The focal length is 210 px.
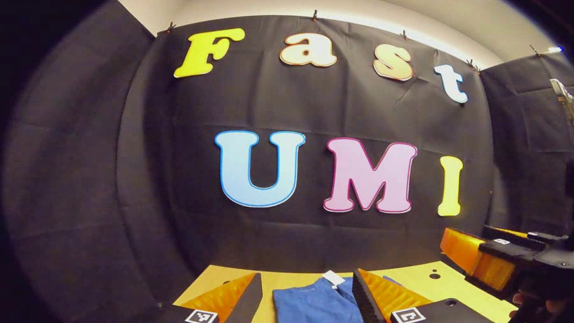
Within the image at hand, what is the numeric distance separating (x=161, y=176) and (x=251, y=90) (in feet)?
1.83

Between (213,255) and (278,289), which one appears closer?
(278,289)

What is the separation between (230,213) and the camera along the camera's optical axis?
0.76 meters

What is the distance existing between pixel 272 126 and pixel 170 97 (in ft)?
1.76

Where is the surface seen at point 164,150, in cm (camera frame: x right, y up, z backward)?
(-54.0, 7.4, -78.6)

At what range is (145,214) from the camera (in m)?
0.69

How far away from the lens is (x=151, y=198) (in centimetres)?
73.8

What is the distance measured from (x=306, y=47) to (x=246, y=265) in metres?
1.10

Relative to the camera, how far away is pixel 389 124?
73.1 centimetres

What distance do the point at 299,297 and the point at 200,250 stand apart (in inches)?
19.34

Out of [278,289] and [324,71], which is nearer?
[278,289]

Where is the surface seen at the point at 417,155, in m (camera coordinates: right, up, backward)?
(0.529, 0.045, -0.716)

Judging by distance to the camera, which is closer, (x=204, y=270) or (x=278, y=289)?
(x=278, y=289)

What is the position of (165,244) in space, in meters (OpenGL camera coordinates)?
(-0.565, -0.400, -0.736)

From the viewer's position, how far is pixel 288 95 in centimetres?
76.3

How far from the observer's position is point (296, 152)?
2.451 ft

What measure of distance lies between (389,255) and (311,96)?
812mm

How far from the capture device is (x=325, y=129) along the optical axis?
2.452ft

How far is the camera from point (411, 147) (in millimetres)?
713

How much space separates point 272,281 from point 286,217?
298mm

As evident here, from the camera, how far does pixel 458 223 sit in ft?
2.21
